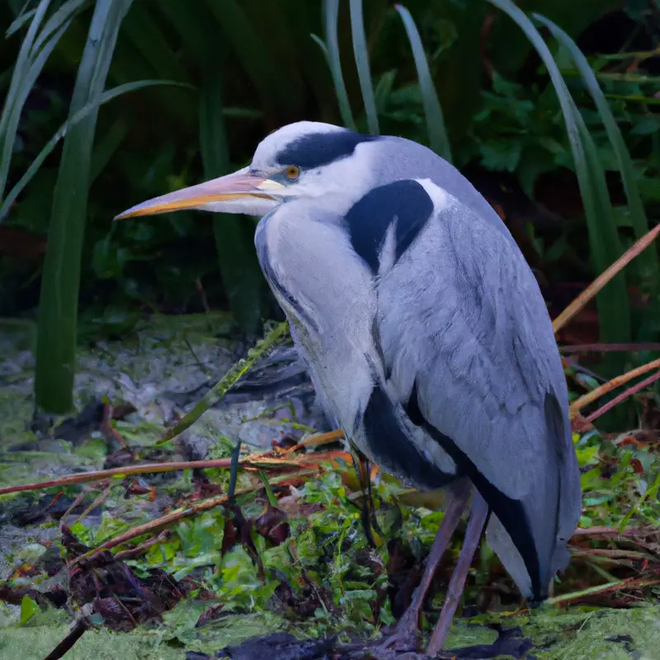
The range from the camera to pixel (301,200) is 100.9 centimeters.
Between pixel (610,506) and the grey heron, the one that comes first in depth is the grey heron.
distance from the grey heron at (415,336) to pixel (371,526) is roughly 20.9 centimeters
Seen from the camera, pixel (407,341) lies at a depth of 97.9 centimeters.
